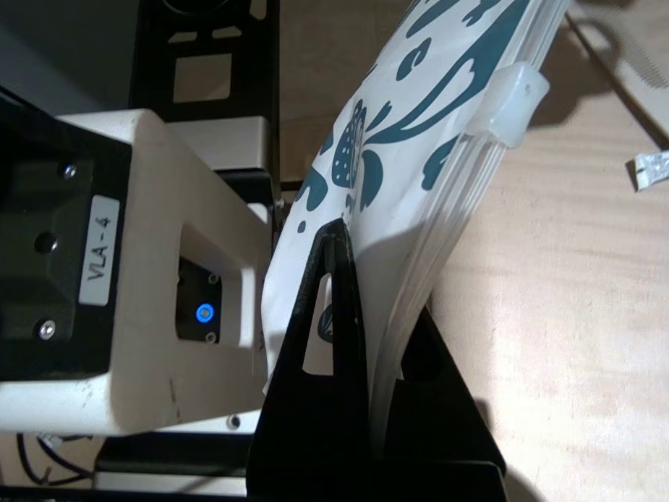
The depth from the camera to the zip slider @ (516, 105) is 3 in.
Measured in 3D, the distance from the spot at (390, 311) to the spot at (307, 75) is 47 in.
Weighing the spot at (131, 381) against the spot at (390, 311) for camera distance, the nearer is the spot at (390, 311).
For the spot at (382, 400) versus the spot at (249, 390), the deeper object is the spot at (249, 390).
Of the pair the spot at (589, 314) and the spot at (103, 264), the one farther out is the spot at (589, 314).
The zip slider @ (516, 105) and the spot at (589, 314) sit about 9 in from each other.
